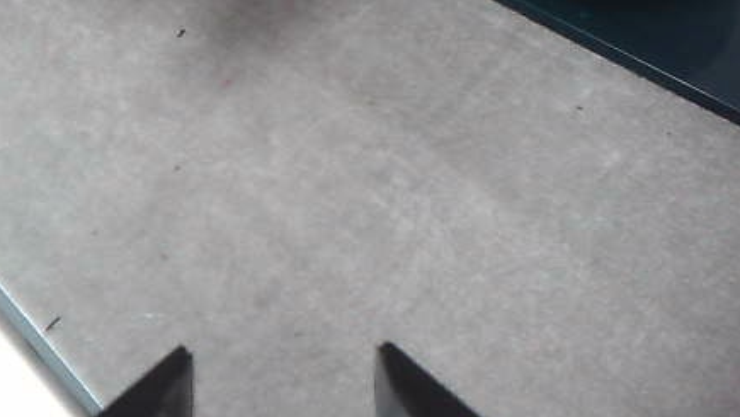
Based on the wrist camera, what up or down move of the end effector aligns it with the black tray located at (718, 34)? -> Just 18 mm up.
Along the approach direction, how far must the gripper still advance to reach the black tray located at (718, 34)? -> 202 mm ahead.
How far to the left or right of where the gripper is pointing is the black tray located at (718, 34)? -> 173 mm right to line up with the black tray located at (718, 34).
